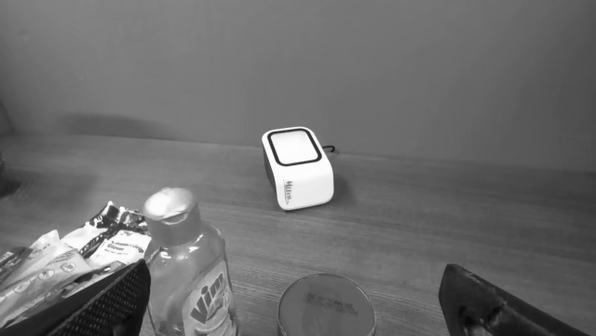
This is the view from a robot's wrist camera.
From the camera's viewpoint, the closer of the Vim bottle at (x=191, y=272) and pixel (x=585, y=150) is the Vim bottle at (x=191, y=272).
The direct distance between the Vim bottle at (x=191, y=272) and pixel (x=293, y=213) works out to 26.8 cm.
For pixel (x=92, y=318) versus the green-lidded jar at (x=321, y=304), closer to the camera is pixel (x=92, y=318).
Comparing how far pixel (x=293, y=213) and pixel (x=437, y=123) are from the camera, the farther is pixel (x=437, y=123).
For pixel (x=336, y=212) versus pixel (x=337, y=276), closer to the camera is pixel (x=337, y=276).
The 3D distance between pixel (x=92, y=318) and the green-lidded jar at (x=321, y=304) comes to 16.2 cm.
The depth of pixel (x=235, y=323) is 24.5 cm.
